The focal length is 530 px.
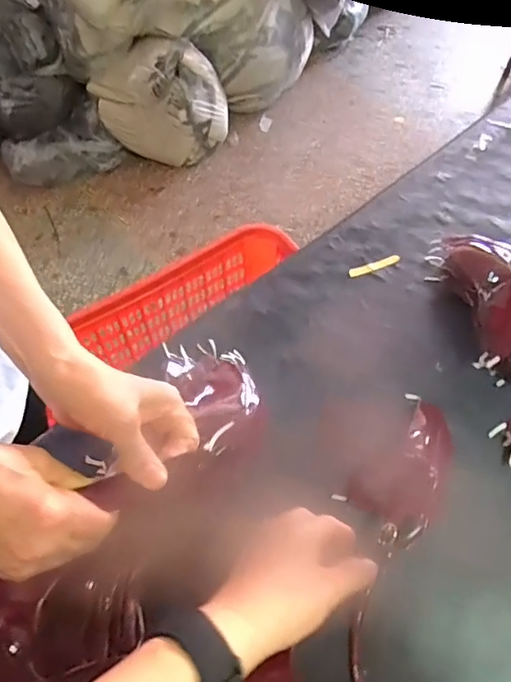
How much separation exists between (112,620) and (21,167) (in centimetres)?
146.2

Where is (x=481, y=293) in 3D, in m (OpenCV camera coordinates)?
(0.236, -0.049, 0.557)

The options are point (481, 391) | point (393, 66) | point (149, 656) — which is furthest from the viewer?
point (393, 66)

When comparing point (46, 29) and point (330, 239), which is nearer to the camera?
point (330, 239)

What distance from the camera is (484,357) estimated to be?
1.836ft

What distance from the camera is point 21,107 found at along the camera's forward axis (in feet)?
4.992

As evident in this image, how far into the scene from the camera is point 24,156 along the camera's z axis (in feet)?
5.107

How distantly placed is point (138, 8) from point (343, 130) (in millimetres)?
744

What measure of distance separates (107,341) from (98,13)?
97.9cm

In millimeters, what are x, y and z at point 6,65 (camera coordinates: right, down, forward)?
(-700, -776, 1505)

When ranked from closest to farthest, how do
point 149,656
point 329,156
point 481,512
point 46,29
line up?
point 149,656 → point 481,512 → point 46,29 → point 329,156

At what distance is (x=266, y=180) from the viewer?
1718mm

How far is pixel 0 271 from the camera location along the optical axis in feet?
1.317

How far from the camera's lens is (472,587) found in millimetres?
477

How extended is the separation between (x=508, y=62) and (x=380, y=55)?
1.514 ft

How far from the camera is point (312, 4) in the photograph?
179.1cm

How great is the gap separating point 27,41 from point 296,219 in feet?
2.983

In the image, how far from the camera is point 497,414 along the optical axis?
561 millimetres

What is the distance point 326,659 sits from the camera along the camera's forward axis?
17.51 inches

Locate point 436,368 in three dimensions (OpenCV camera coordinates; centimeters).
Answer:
(20.2, 3.1, 59.5)

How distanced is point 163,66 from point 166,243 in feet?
1.642

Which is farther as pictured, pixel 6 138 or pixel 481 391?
pixel 6 138

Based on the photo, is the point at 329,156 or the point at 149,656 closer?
the point at 149,656
